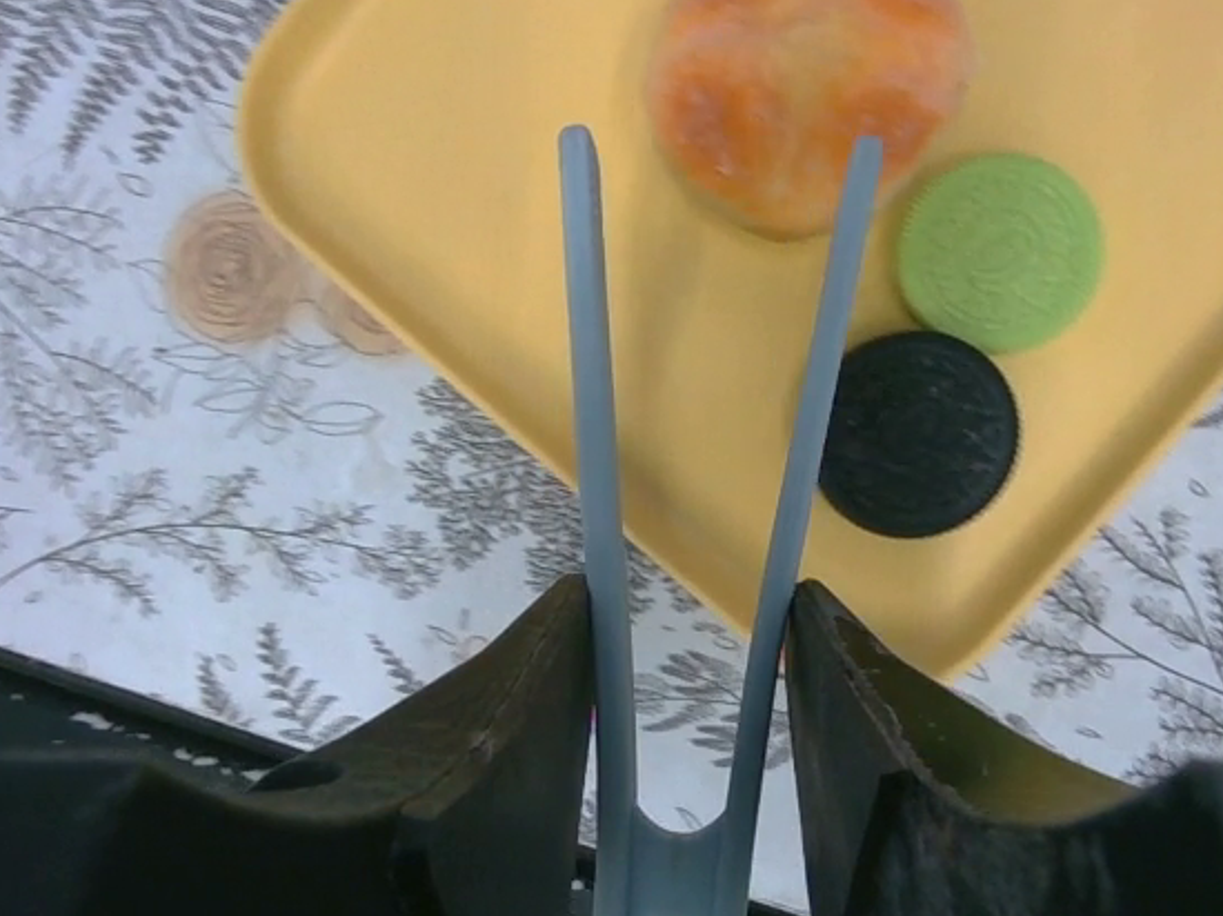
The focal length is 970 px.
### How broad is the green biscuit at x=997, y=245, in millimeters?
I'd say 43 millimeters.

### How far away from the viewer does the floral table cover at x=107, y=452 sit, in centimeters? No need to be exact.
Roughly 25 centimeters.

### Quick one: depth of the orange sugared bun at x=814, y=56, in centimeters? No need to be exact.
It's roughly 19 centimeters from the lens.

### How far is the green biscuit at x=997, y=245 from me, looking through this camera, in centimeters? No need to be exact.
I'd say 21 centimeters.

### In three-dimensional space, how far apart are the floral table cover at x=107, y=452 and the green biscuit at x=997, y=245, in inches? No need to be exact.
The distance is about 9 inches.

